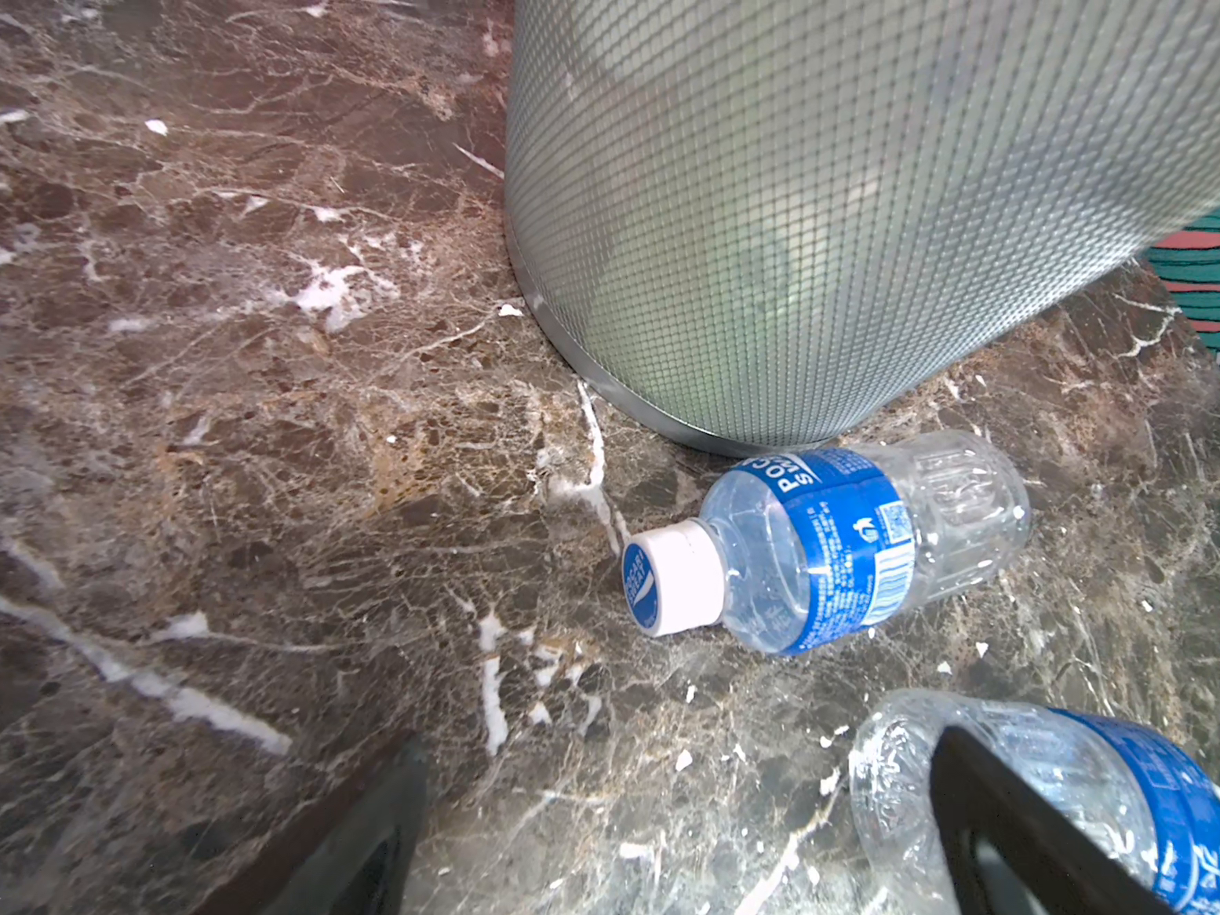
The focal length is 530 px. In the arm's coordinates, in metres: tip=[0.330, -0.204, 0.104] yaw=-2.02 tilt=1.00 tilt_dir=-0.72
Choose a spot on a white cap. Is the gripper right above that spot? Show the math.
White cap: at (671, 560)
Where the gripper would land: (559, 756)
Offset right in the picture ~ 0.018 m
Offset up in the picture ~ 0.048 m
Picture right, in the arm's axes = (cos(yaw), sin(yaw)) = (cos(-2.02), sin(-2.02)) = (-0.434, -0.901)
Picture up, in the arm's axes = (-sin(yaw), cos(yaw)) = (0.901, -0.434)
Move = offset right * picture right + offset up * picture up = 0.018 * (-0.434, -0.901) + 0.048 * (0.901, -0.434) = (0.035, -0.037) m
Goal = tip + move = (0.330, -0.204) + (0.035, -0.037) = (0.365, -0.241) m
Distance to move = sqrt(0.035**2 + (-0.037)**2) = 0.051 m
Lined up (within 0.02 m)? 0.051 >= 0.02, so no
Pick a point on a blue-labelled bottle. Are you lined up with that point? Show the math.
Blue-labelled bottle: at (828, 537)
Where the gripper would land: (559, 756)
Offset right in the picture ~ 0.063 m
Offset up in the picture ~ 0.055 m
Picture right, in the arm's axes = (cos(yaw), sin(yaw)) = (cos(-2.02), sin(-2.02)) = (-0.434, -0.901)
Picture up, in the arm's axes = (-sin(yaw), cos(yaw)) = (0.901, -0.434)
Move = offset right * picture right + offset up * picture up = 0.063 * (-0.434, -0.901) + 0.055 * (0.901, -0.434) = (0.022, -0.081) m
Goal = tip + move = (0.330, -0.204) + (0.022, -0.081) = (0.352, -0.285) m
Distance to move = sqrt(0.022**2 + (-0.081)**2) = 0.084 m
Lined up (within 0.02 m)? 0.084 >= 0.02, so no
